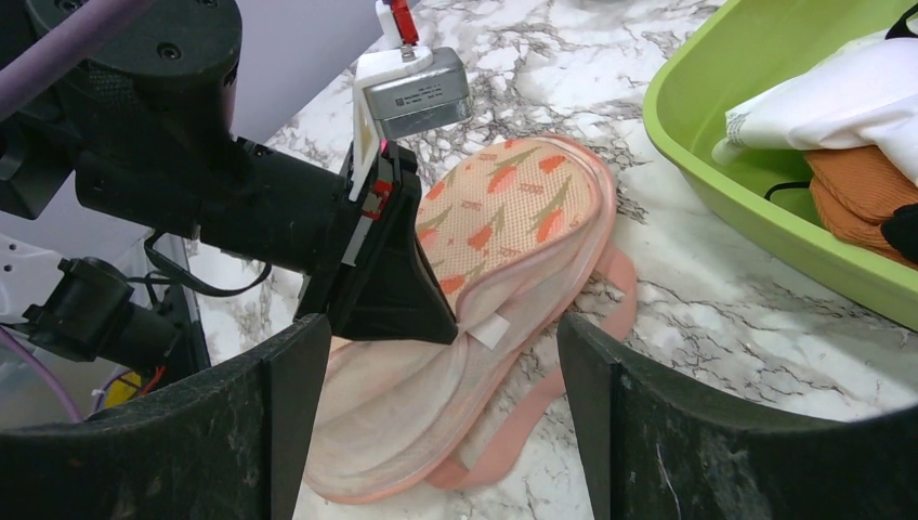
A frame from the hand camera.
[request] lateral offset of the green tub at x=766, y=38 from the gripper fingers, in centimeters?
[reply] 21.9cm to the right
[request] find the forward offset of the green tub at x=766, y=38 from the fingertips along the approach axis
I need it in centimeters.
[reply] 23.9cm
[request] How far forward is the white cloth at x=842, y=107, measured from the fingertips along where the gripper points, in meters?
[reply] 0.115m
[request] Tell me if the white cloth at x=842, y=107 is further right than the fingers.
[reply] Yep
